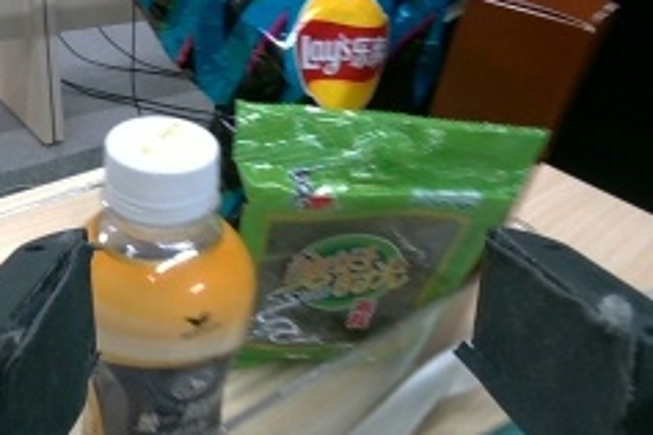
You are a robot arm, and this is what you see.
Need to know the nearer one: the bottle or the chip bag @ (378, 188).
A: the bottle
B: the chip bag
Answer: A
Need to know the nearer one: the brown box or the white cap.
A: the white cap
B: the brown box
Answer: A
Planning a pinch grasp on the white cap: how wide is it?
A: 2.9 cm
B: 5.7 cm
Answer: A
